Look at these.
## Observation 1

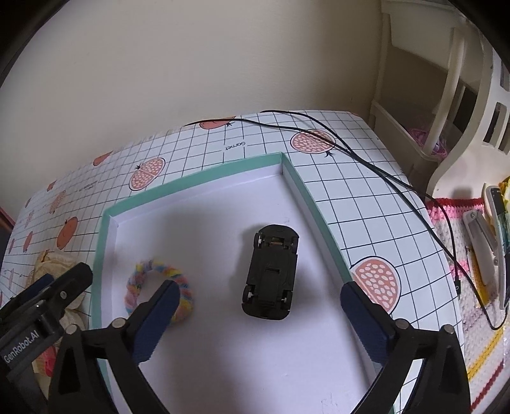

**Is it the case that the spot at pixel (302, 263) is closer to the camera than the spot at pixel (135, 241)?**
yes

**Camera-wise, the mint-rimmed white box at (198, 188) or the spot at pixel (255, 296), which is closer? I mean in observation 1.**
the spot at pixel (255, 296)

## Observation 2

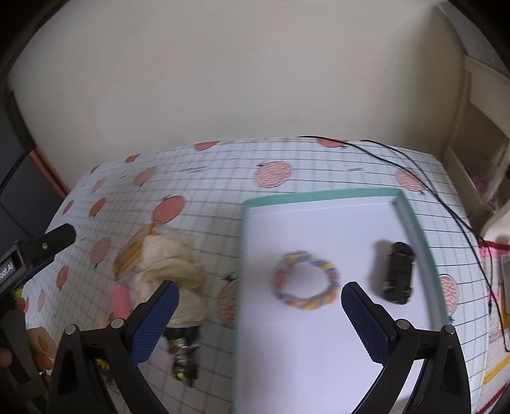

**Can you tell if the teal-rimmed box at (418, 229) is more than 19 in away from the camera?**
no

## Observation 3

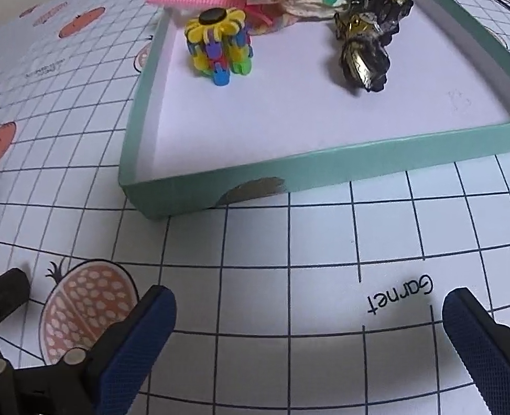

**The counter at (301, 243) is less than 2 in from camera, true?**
no

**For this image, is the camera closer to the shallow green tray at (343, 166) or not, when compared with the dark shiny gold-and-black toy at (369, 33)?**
yes

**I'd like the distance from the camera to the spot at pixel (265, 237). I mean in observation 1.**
around 6.1 in

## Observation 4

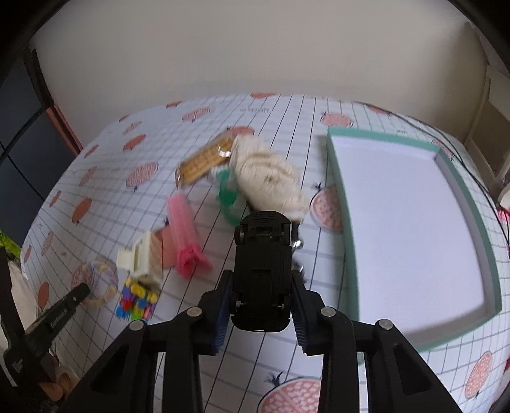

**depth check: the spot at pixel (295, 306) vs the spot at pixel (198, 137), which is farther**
the spot at pixel (198, 137)

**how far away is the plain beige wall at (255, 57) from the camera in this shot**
around 15.1 in

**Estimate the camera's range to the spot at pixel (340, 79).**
around 14.6 in

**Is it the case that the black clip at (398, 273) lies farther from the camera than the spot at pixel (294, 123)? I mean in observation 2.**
no

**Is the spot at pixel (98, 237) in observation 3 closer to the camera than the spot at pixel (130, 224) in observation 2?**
yes

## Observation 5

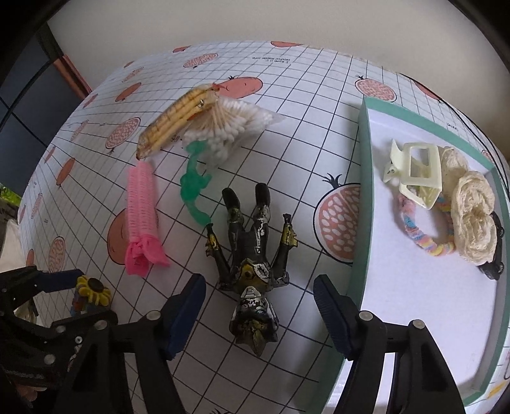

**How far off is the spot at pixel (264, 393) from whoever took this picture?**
around 4.0 in

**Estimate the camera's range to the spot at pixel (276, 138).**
around 6.8 in

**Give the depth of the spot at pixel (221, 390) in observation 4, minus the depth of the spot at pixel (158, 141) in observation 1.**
-7.4 in

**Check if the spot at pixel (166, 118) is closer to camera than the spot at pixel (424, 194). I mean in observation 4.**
no

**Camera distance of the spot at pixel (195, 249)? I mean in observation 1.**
around 7.2 in

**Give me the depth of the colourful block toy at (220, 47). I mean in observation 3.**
around 6.7 in

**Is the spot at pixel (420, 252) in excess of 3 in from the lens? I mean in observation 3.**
yes

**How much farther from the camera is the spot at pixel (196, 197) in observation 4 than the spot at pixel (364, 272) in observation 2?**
1.9 in

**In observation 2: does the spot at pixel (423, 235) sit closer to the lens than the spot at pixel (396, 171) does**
yes

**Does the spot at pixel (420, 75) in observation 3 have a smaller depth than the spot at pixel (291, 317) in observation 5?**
no

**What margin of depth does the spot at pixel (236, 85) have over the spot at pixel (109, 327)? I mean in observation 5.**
around 6.1 in

